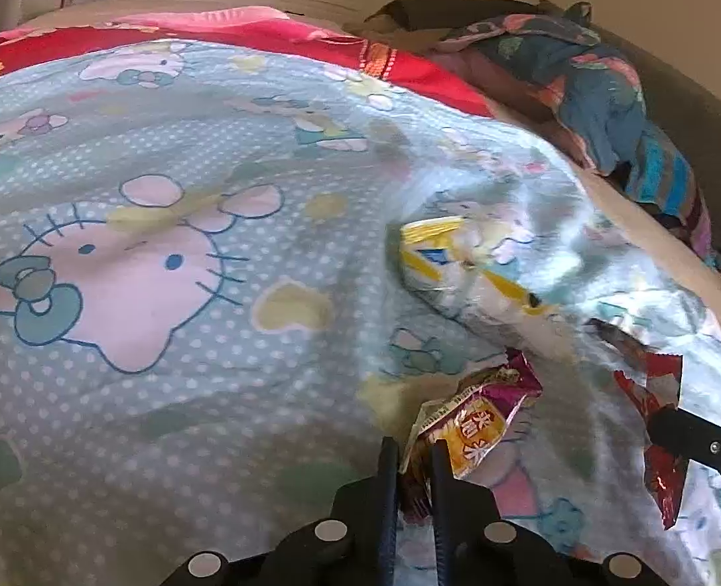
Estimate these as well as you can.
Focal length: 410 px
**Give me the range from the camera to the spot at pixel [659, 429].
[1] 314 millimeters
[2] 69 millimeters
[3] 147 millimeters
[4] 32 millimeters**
3

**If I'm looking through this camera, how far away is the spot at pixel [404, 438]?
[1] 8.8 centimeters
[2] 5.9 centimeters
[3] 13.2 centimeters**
3

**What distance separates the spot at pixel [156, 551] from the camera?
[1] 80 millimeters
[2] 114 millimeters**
1

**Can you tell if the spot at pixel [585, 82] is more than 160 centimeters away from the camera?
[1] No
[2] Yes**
1

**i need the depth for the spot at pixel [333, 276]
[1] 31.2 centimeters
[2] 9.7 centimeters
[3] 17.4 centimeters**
3

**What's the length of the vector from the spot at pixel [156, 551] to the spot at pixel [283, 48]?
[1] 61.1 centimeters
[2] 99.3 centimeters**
1

